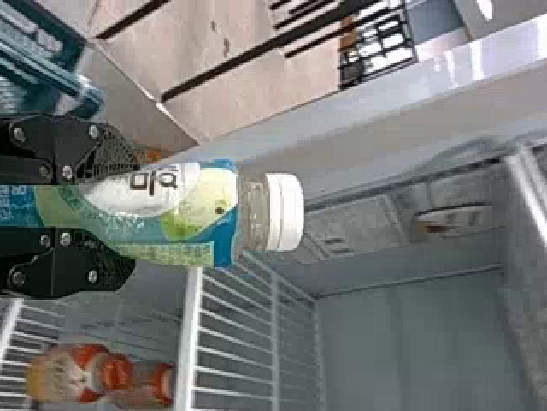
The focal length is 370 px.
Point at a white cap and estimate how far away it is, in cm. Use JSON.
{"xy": [282, 184], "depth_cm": 14.6}
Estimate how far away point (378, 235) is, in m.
0.430
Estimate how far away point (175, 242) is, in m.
0.135
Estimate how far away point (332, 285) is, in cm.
58.1
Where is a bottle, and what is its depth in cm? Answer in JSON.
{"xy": [77, 372], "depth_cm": 43.4}
